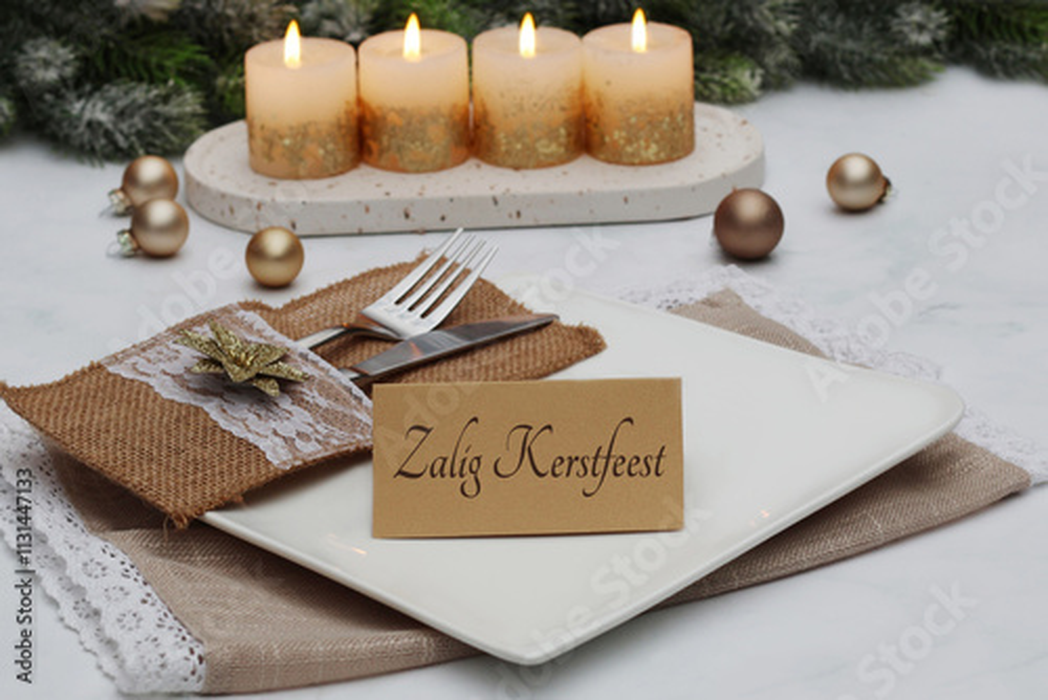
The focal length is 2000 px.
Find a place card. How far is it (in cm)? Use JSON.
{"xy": [527, 457], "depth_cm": 67.5}
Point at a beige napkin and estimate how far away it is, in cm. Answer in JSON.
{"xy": [369, 636], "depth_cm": 64.7}
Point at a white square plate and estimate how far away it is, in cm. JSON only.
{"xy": [619, 577], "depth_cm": 64.6}
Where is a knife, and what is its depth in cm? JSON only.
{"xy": [443, 344], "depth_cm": 77.1}
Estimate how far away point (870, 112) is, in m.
1.191
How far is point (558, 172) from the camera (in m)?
1.015
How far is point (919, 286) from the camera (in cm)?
92.9
